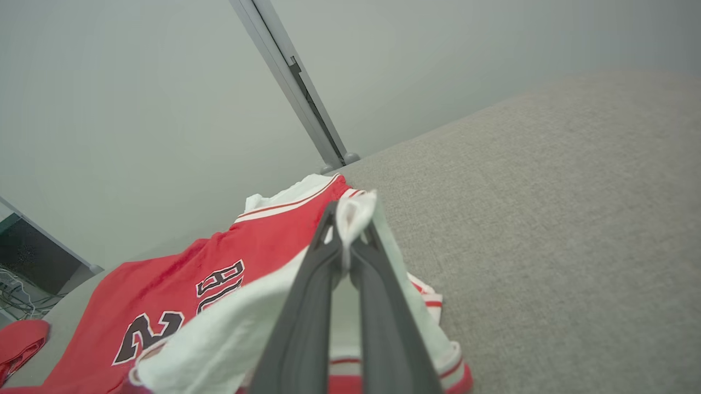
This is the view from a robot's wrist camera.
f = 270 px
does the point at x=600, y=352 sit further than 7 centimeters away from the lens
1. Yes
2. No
1
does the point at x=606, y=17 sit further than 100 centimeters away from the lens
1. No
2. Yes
1
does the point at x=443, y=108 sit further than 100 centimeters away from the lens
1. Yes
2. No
2
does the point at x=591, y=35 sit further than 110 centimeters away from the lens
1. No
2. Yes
1
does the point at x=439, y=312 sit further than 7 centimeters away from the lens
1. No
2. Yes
2
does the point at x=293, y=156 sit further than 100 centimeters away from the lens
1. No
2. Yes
1
